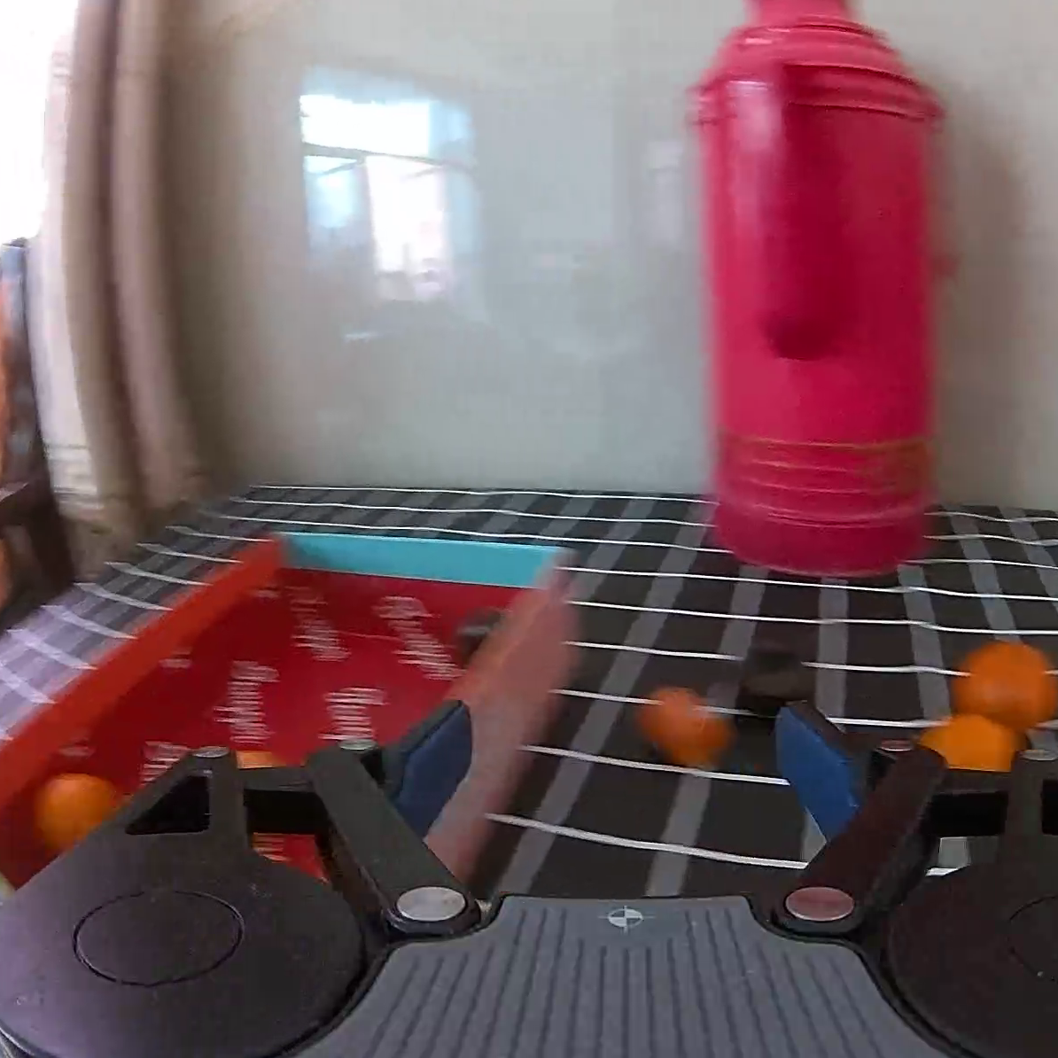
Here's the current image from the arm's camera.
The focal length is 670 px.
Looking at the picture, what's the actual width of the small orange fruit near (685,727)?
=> Roughly 3.5 cm.
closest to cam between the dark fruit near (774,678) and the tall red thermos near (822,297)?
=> The dark fruit sits closer.
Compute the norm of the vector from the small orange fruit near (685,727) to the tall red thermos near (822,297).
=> Estimated: 21.2 cm.
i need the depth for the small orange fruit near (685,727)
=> Somewhere near 23.0 cm.
